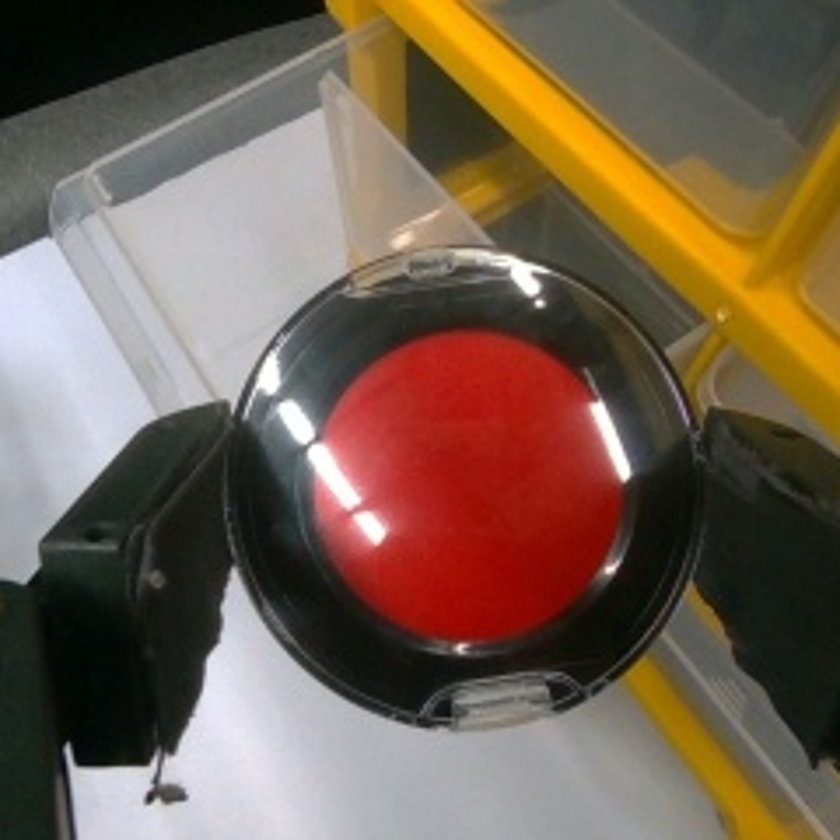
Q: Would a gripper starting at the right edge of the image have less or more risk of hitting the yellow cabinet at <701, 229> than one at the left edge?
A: More.
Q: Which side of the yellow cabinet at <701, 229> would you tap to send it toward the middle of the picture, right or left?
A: Right.
